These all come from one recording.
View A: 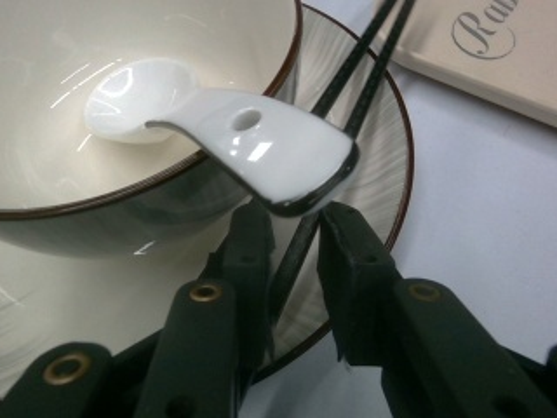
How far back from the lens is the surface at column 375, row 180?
13.5 cm

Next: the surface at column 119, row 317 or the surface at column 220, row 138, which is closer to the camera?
the surface at column 220, row 138

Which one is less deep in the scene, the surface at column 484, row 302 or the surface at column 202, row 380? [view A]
the surface at column 202, row 380

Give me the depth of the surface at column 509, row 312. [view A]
13.0 cm

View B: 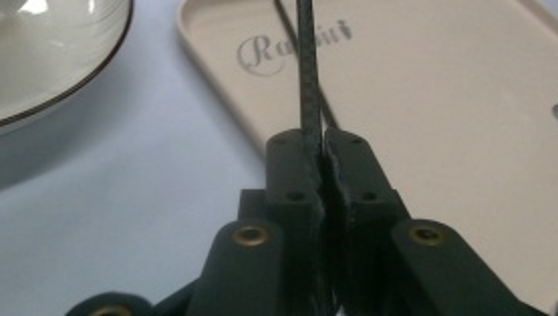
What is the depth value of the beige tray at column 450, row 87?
31.4 cm

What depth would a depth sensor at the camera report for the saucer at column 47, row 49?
20.7 cm

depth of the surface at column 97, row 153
19.5 cm

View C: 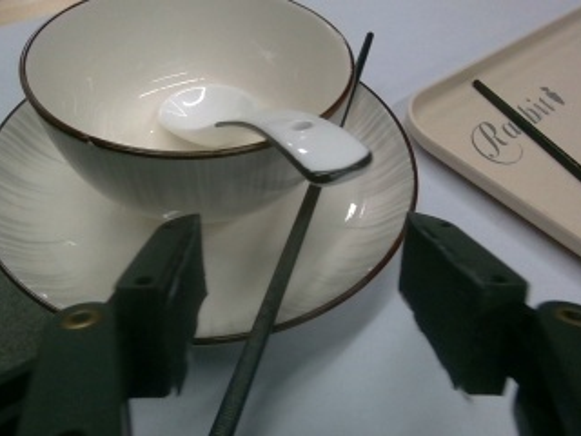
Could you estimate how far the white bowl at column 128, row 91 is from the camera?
17.0 cm

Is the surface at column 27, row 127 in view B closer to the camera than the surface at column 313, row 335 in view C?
nope

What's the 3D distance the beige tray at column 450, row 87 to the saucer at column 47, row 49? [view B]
25.8 cm

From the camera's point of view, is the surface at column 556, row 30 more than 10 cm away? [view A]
yep

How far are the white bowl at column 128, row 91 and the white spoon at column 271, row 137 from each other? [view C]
10.1 cm

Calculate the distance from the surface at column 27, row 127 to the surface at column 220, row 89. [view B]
9.3 cm

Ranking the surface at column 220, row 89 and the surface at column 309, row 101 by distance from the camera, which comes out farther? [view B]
the surface at column 220, row 89

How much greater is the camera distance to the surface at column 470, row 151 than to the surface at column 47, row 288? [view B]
12.2 cm

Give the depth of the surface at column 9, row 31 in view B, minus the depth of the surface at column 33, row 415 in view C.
15.9 cm

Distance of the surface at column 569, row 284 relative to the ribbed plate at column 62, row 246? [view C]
22.0 cm

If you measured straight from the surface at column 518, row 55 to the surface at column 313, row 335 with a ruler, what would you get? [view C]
27.7 cm

